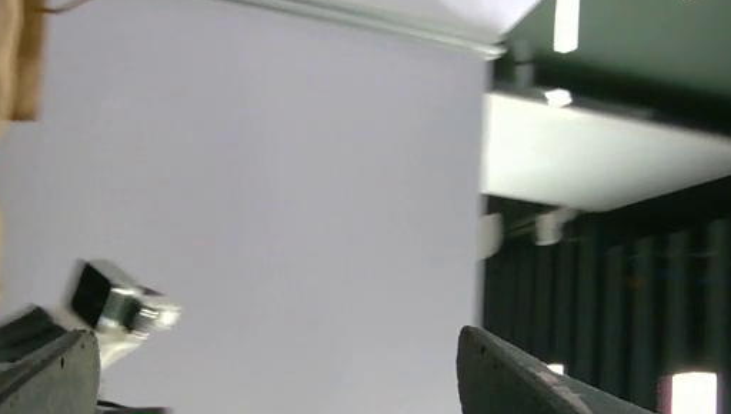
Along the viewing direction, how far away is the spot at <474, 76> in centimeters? About 110.5 cm
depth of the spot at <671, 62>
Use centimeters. About 126.5 cm
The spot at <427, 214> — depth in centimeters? About 102.7 cm
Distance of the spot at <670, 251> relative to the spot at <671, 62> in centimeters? About 70.1 cm
